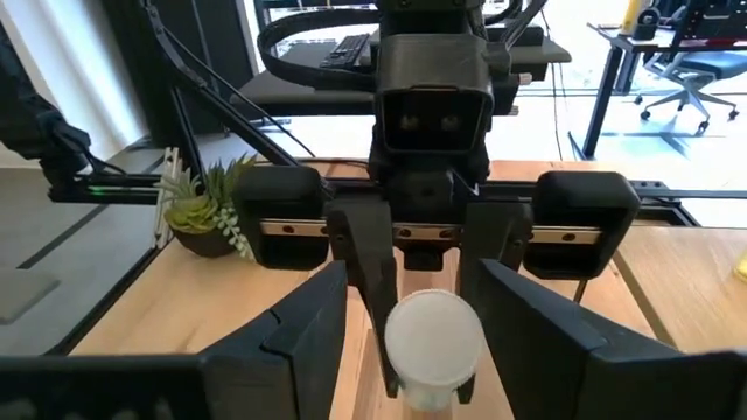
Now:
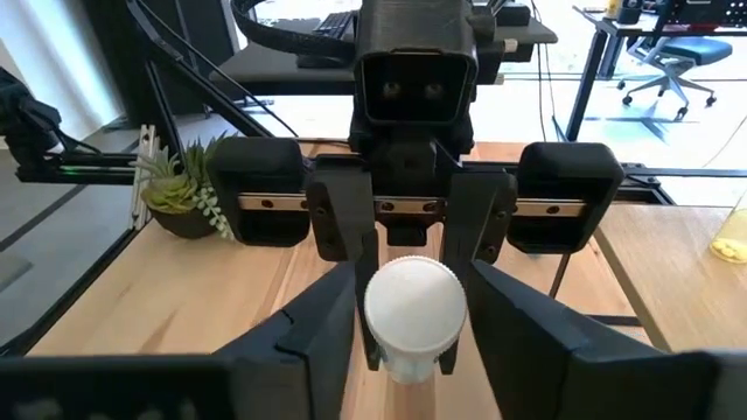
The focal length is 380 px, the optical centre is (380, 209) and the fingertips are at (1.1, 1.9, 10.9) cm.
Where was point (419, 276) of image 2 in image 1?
[437, 309]
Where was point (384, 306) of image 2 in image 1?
[403, 338]
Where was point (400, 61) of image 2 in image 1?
[418, 96]
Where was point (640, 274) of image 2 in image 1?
[661, 298]
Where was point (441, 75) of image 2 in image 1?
[457, 108]
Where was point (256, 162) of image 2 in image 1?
[279, 191]
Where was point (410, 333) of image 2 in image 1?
[429, 365]
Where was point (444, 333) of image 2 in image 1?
[462, 365]
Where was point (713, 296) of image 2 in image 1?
[737, 319]
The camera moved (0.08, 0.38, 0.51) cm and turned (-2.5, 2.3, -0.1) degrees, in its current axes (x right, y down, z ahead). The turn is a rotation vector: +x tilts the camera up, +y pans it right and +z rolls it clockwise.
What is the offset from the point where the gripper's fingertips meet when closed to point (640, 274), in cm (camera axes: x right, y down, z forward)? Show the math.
In image 1: (661, 298)
Lens distortion: small
Without the rotation = (661, 298) rotated by (2.5, -2.3, 0.1) degrees = (636, 279)
Disparity in y = 279 - 274 = 5 px, too small to triangulate
Depth ≈ 24.8 cm
Right of the camera = (x - centre x) · depth / focal length = (640 - 380) · 24.8 / 380 = 17.0 cm
Down from the camera = (y - centre y) · depth / focal length = (274 - 209) · 24.8 / 380 = 4.2 cm
Offset = (right, down, depth) - fingertips = (17.0, 4.2, 24.8) - (1.1, 1.9, 10.9) = (15.9, 2.3, 13.9) cm
Between the fingers? no
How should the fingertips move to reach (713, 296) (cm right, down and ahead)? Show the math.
In image 1: (737, 319)
Lens distortion: small
Without the rotation = (737, 319) rotated by (2.5, -2.3, 0.1) degrees = (705, 298)
Disparity in x = 705 - 713 = -8 px, too small to triangulate
Depth ≈ 23.2 cm
Right of the camera ≈ 20.6 cm
Down from the camera ≈ 5.4 cm
Offset = (right, down, depth) - fingertips = (20.6, 5.4, 23.2) - (1.1, 1.9, 10.9) = (19.5, 3.5, 12.3) cm
Between the fingers? no
